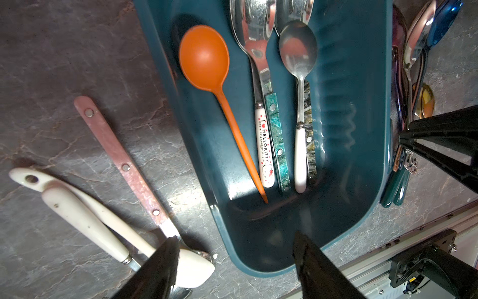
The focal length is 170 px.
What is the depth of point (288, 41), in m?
0.157
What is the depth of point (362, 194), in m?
0.176
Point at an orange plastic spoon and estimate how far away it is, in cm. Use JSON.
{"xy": [207, 59], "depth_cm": 13.4}
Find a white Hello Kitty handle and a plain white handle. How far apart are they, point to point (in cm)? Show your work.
White Hello Kitty handle: pixel (265, 145), depth ≈ 17.2 cm
Plain white handle: pixel (300, 103), depth ≈ 17.2 cm
Gap across the image ≈ 5.4 cm
Depth gap = 17.2 - 17.2 = 0.0 cm
Distance = sqrt(gap across the image^2 + depth gap^2) = sqrt(5.4^2 + 0.0^2) = 5.4 cm
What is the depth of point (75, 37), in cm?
11.9
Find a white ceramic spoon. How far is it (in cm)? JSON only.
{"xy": [85, 207], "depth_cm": 13.6}
